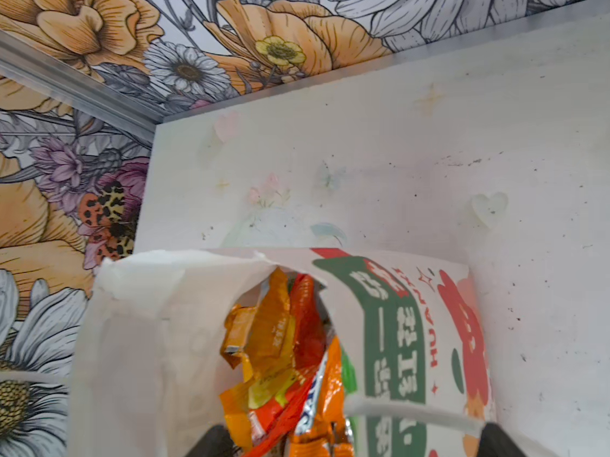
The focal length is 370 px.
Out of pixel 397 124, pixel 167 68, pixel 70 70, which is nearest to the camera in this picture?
pixel 397 124

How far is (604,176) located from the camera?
282 mm

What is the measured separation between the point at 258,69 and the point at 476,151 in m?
0.338

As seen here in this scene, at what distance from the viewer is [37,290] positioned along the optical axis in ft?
2.021

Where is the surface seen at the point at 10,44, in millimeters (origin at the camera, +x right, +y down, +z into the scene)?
(-402, -241, 576)

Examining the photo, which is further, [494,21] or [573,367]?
[494,21]

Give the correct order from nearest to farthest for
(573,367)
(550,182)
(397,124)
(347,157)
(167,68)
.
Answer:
(573,367), (550,182), (397,124), (347,157), (167,68)

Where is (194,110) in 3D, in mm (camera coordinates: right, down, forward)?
(-191, -195, 687)

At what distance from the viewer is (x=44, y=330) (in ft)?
2.035

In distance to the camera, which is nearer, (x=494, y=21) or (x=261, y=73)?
(x=494, y=21)

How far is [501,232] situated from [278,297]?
22.1cm

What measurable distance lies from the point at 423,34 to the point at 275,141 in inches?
9.11

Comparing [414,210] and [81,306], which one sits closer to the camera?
[414,210]

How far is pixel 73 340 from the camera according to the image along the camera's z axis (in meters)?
0.651

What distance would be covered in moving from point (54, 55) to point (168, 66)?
0.166 metres

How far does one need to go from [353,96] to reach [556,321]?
327 mm

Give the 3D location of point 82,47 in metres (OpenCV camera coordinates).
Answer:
(-0.309, -0.241, 0.573)

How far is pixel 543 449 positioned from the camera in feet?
0.888

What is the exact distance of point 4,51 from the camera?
1.890ft

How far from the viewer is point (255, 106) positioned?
569 millimetres

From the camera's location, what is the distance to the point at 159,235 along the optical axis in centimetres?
64.4

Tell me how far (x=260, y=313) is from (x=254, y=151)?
13.76 inches

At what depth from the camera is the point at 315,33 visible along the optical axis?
0.453 meters
